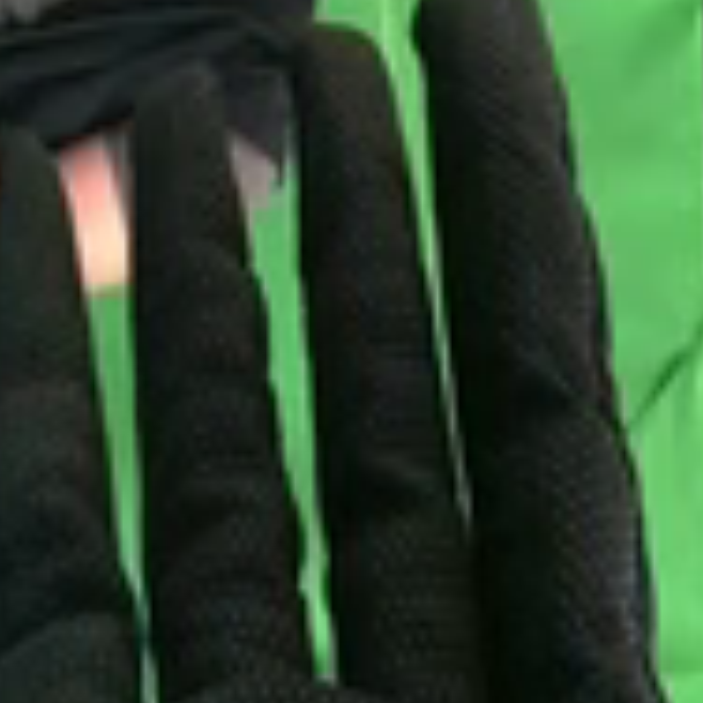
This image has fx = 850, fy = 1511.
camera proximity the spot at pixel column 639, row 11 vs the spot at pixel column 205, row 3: The spot at pixel column 205, row 3
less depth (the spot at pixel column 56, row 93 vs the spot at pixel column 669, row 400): The spot at pixel column 56, row 93
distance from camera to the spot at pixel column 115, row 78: 0.8m
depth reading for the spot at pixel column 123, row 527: 1.4m
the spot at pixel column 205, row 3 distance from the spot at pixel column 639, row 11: 0.9m
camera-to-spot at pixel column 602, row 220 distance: 1.5m
